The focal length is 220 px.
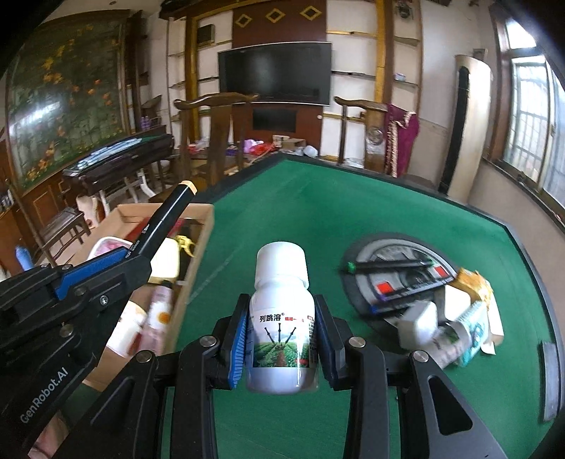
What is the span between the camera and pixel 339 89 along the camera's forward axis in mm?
1654

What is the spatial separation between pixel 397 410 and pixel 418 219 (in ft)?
1.291

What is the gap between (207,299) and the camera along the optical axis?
244 mm

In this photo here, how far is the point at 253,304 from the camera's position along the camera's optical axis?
102 mm

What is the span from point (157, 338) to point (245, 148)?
2345 mm

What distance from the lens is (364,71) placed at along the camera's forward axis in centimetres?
144.7

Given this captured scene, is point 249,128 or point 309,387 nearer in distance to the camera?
point 309,387

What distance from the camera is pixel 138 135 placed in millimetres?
2262

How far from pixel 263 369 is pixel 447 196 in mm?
720

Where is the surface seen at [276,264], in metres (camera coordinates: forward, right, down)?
(0.112, -0.001, 0.011)

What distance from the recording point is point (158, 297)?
0.207 metres

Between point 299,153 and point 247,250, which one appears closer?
point 247,250

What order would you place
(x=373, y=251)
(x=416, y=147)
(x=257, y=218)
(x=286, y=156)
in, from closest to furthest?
(x=373, y=251) < (x=257, y=218) < (x=286, y=156) < (x=416, y=147)

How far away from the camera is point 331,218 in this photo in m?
0.392

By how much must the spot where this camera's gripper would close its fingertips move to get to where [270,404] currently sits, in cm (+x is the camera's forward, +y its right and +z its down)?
(2.4, -0.8, 10.4)

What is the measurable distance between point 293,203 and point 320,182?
143mm

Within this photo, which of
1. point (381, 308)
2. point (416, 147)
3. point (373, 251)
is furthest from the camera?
point (416, 147)

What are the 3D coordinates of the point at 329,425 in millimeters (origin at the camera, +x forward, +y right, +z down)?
(134, 44, 156)

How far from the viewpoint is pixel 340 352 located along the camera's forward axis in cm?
7.3

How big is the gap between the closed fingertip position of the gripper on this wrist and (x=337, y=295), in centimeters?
14.5

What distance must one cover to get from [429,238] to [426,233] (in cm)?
1.6

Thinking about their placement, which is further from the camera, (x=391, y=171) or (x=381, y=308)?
(x=391, y=171)

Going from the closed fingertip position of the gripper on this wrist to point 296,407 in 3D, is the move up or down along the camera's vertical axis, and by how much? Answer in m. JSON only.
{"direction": "down", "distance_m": 0.106}

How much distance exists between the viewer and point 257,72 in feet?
5.574

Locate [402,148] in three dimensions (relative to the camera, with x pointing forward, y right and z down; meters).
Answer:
(0.970, 0.682, -0.527)

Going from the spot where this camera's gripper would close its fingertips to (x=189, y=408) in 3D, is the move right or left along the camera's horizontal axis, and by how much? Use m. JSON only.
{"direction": "left", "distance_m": 0.027}

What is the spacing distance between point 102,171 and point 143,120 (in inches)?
80.06
